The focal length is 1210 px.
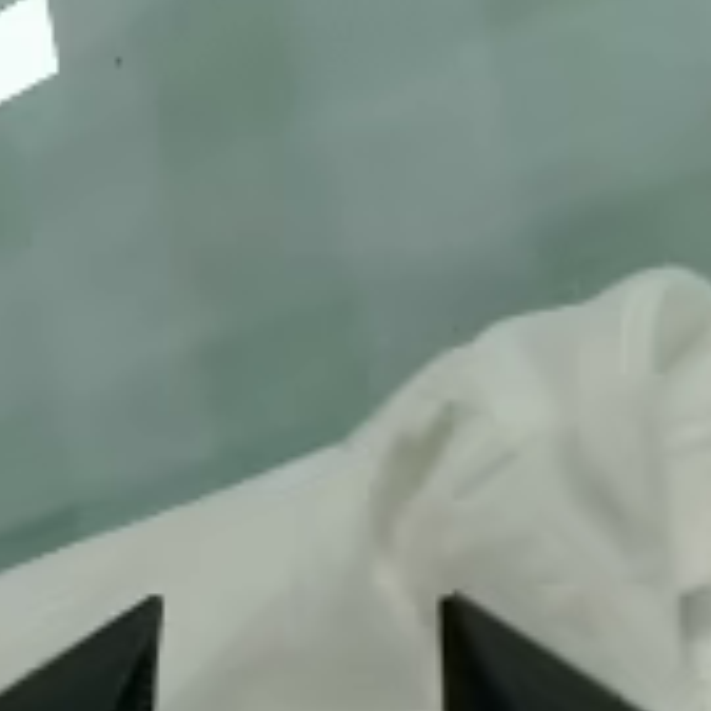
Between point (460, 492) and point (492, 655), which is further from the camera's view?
point (460, 492)

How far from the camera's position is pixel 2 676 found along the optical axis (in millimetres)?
284

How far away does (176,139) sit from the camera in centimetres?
27.3

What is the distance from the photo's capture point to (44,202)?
0.289 m

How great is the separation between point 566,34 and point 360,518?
0.337ft

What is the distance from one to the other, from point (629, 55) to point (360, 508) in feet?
0.332

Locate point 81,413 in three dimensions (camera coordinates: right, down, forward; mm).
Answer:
(-64, 14, 280)

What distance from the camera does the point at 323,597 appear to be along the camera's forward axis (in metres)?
0.247

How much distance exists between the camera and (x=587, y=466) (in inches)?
8.92

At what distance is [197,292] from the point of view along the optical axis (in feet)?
0.878

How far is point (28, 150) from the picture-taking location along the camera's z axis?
293 millimetres

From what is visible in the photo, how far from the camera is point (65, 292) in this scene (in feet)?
0.934

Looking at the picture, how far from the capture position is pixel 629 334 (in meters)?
0.225

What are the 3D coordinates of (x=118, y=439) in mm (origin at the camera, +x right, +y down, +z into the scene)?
(-55, 19, 275)

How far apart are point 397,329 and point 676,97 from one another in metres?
0.068

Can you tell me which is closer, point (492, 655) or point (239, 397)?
point (492, 655)

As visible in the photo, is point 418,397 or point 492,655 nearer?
point 492,655

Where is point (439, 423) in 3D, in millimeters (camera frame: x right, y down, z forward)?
(17, 14, 240)

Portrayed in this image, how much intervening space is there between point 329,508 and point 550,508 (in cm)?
4.7

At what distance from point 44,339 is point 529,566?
0.129 m

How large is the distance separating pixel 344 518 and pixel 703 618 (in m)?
0.072
